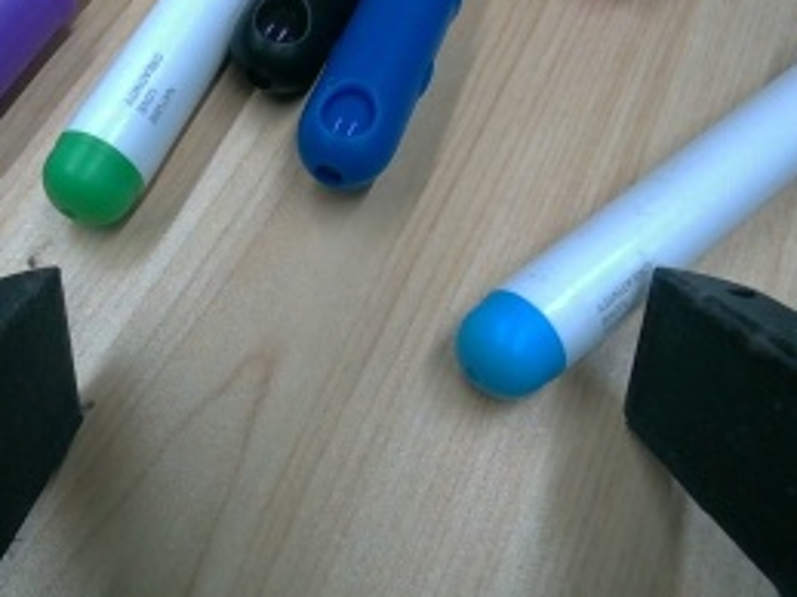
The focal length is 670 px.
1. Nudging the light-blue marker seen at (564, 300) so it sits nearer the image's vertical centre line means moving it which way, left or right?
left
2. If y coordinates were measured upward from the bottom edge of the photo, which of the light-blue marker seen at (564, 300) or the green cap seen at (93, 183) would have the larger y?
the green cap
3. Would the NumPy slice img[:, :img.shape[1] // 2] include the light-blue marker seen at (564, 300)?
no
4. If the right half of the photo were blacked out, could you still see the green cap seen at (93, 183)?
yes
